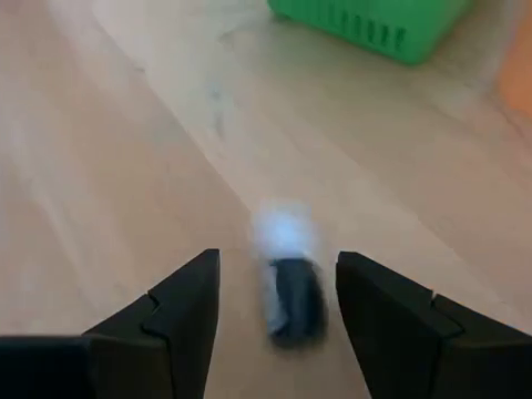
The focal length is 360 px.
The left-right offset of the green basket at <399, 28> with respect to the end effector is 57 millimetres right.
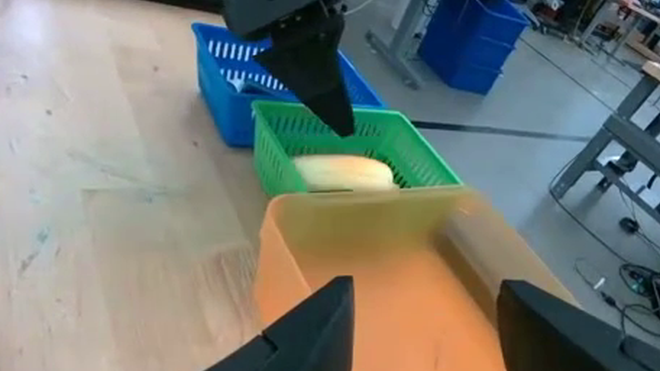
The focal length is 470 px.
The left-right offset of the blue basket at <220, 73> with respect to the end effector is 136 millimetres left.
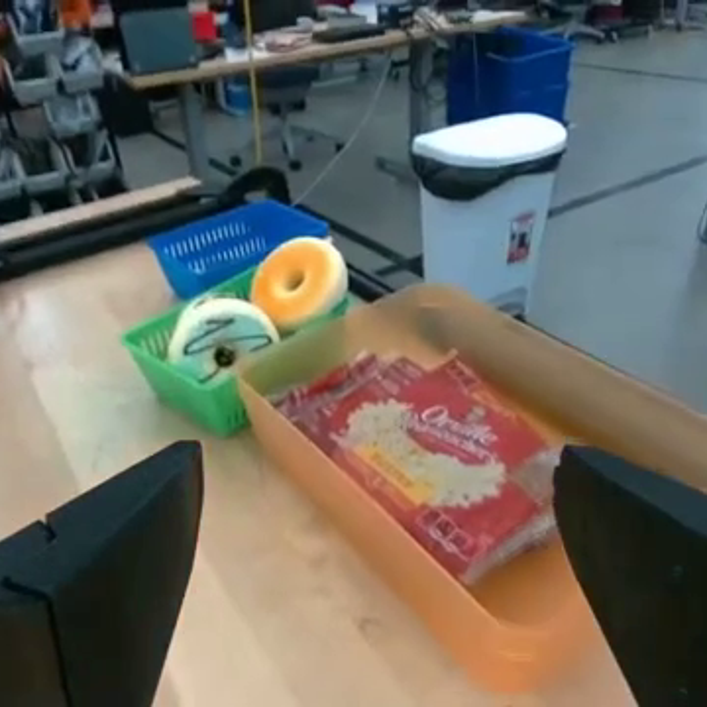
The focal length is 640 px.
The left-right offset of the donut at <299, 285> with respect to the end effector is 23 millimetres left.
